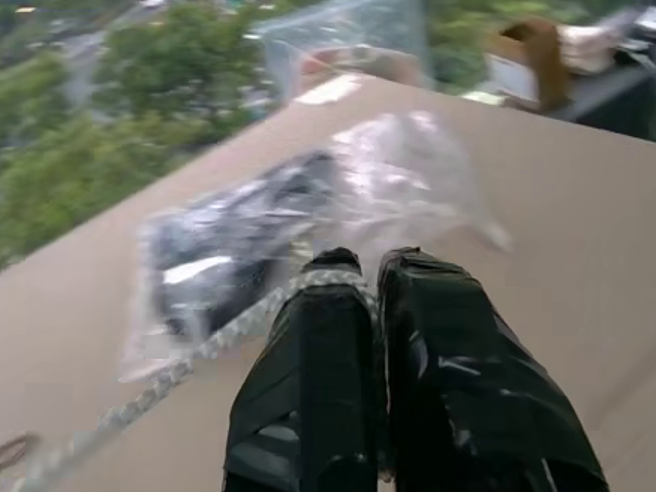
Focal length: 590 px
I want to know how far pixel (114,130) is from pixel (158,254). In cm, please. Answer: 67.0 centimetres
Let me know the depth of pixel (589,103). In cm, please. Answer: 84.6 centimetres
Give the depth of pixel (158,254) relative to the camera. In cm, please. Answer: 39.8 centimetres
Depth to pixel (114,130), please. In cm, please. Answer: 98.6 centimetres
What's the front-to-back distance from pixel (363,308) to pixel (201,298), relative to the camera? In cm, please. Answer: 25.2 centimetres
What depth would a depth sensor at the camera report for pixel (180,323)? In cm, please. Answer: 32.7 centimetres
